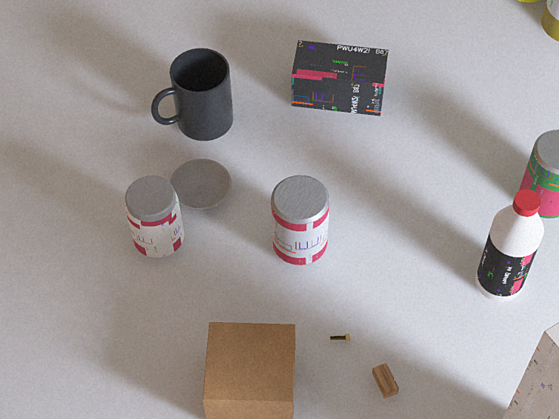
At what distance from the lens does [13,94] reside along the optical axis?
1.487m

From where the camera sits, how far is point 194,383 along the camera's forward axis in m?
1.229

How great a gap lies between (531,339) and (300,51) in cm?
51.8

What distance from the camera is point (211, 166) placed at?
1393 mm

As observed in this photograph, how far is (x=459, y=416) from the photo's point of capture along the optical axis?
1.200m

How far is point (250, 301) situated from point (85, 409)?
0.248m

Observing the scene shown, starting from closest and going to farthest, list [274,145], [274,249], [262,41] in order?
[274,249] → [274,145] → [262,41]

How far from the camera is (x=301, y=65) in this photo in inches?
55.80

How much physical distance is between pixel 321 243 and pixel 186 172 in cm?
23.1

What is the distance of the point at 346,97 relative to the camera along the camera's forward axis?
56.42 inches

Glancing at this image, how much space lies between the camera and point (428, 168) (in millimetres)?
1404

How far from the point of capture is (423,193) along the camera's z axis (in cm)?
138.0

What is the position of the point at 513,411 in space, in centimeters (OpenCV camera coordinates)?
(25.5, 21.9, 107.7)

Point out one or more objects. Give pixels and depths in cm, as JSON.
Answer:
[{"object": "mug", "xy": [199, 107], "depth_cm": 137.0}, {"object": "can", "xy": [556, 171], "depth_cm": 126.6}, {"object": "jar", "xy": [154, 216], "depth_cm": 124.5}, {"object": "bowl", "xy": [201, 184], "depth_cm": 138.9}]

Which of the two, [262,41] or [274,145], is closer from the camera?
[274,145]

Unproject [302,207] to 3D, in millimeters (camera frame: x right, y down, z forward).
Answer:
(28, -2, 1238)

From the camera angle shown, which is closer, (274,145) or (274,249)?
(274,249)

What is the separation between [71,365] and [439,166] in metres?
0.574
